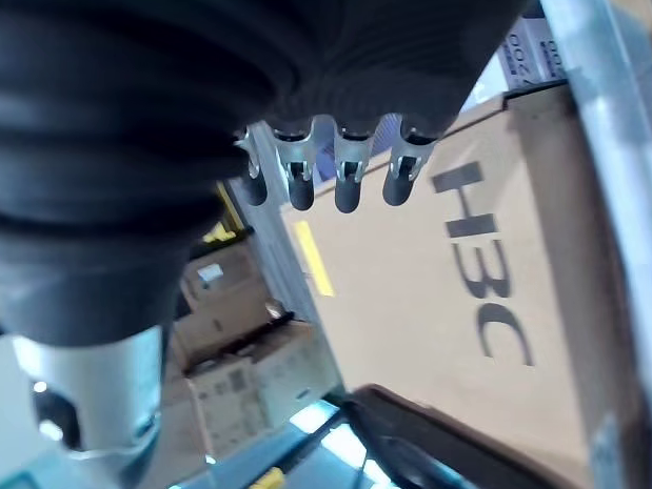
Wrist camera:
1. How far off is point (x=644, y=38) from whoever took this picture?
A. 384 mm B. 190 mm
B
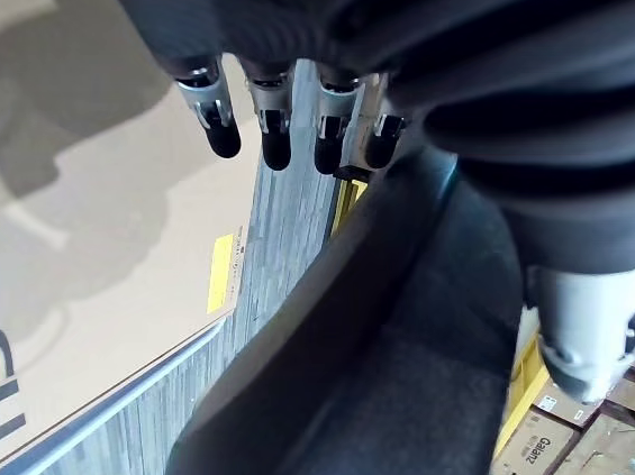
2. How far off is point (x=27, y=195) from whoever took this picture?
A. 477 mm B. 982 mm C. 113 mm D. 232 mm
D
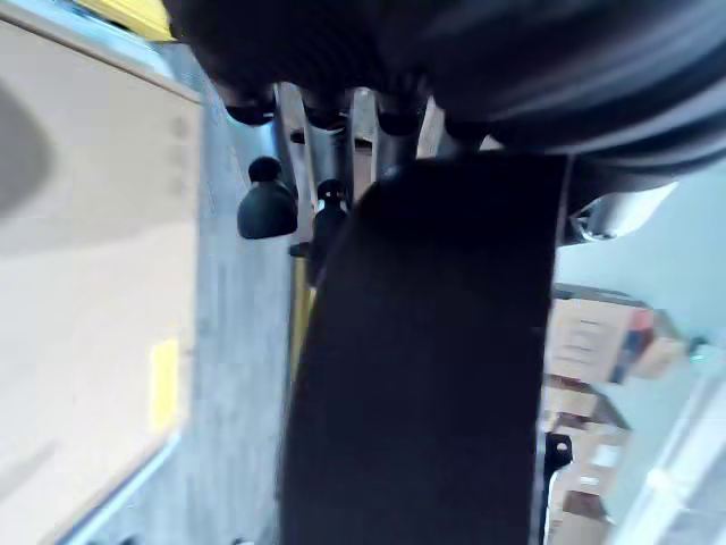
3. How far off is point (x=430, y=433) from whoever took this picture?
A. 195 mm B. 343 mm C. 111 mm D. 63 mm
D
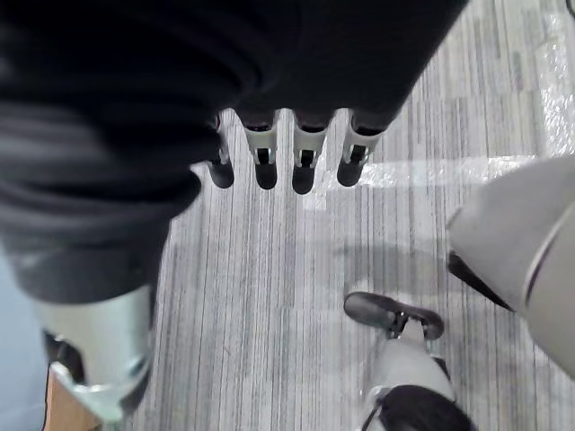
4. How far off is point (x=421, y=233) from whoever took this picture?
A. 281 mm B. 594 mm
B
